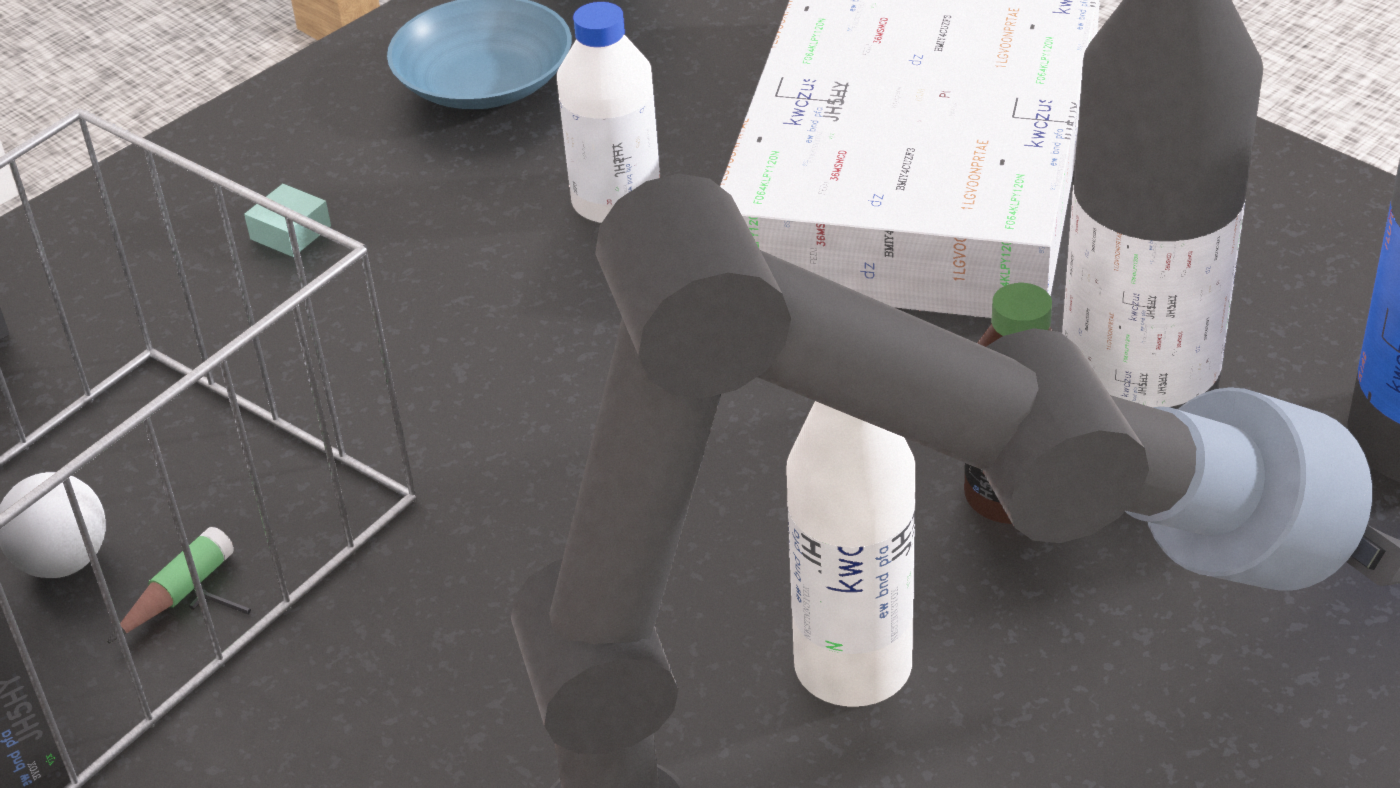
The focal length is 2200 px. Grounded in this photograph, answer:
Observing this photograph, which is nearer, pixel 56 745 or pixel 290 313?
pixel 56 745

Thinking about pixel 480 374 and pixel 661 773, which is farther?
pixel 480 374

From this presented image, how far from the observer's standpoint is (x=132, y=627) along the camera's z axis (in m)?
1.150

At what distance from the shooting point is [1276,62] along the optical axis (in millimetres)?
2937

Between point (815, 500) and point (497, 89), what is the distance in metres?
0.596

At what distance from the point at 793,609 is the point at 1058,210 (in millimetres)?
347

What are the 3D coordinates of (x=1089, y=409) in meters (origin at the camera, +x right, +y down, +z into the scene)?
(0.148, 0.006, 0.832)

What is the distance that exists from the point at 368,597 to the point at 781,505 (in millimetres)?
229

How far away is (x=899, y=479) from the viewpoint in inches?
39.66

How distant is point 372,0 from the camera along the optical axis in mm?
3048

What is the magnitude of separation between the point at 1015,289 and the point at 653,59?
1.613ft

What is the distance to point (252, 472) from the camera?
1097mm

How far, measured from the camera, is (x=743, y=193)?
131.5 cm

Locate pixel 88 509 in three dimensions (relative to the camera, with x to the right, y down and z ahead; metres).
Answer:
(-0.326, 0.062, 1.170)

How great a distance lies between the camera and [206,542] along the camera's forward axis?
1180mm

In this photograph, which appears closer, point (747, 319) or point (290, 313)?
point (747, 319)

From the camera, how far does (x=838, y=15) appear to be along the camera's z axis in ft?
4.767

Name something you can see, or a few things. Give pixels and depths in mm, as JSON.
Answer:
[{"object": "ball", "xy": [51, 529], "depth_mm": 1155}, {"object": "bowl", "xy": [479, 52], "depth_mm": 1545}]
